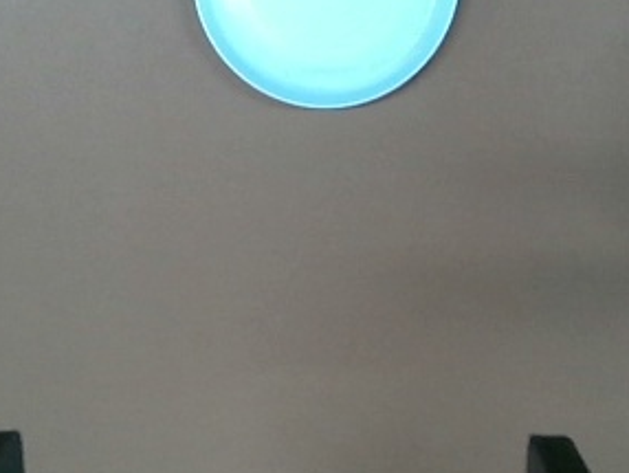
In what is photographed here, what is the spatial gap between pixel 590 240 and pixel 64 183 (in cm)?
39.0

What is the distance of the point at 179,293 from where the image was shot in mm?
646

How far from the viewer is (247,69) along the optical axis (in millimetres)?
594

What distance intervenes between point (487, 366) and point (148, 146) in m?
0.302

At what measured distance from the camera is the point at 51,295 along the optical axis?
25.55 inches

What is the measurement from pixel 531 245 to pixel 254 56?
0.246 metres

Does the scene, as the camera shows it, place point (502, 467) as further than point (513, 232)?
Yes

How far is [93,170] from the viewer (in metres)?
0.627

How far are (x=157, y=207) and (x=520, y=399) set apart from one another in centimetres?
31.0

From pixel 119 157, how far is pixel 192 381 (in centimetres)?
17.9

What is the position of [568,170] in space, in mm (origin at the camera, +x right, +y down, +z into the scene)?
(186, -49, 619)

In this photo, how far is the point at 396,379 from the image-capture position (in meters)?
0.657

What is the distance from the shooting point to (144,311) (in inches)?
25.59

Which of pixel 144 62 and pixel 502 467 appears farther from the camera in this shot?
pixel 502 467

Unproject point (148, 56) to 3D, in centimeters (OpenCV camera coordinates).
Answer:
(-12.0, -13.0, 60.8)

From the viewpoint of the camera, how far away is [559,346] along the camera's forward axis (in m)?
0.649

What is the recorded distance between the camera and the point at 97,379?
66.3 cm

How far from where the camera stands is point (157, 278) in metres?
0.644

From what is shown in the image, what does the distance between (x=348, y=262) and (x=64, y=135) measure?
0.228m

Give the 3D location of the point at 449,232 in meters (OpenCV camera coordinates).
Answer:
(0.100, -0.004, 0.631)
